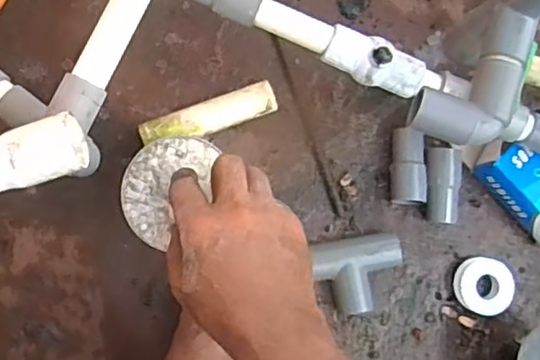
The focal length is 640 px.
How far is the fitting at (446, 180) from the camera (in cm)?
62.4
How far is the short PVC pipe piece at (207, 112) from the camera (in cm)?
63.1
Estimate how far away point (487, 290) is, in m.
0.60
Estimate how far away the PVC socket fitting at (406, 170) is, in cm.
62.9
